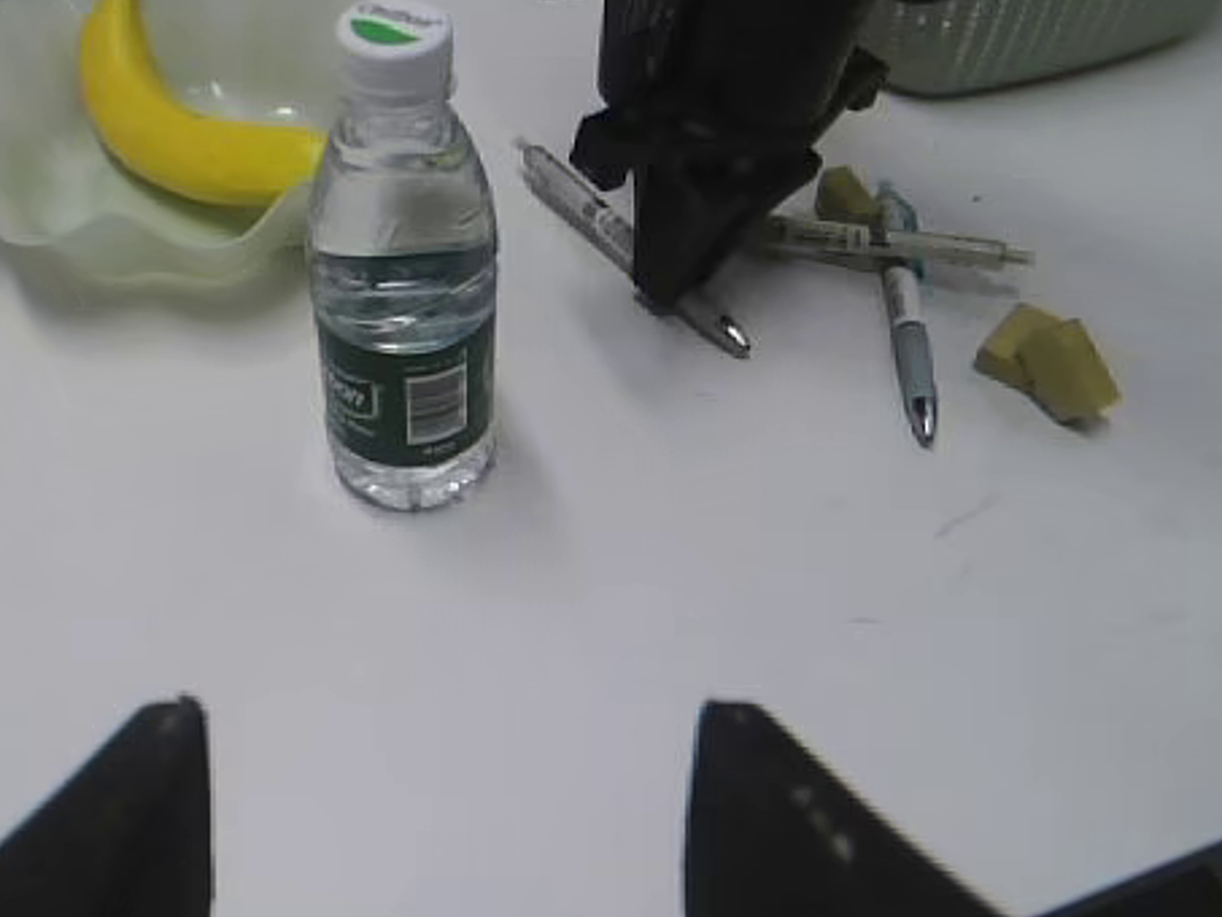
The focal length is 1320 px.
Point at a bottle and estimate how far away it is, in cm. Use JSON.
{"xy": [400, 219], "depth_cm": 36.9}
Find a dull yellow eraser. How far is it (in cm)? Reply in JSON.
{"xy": [1072, 381], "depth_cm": 45.9}
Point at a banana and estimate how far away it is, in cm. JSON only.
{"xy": [219, 163], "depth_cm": 53.6}
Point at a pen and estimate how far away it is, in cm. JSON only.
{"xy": [562, 190], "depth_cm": 56.6}
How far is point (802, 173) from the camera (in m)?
0.462
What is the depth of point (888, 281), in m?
0.516
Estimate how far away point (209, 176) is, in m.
0.539
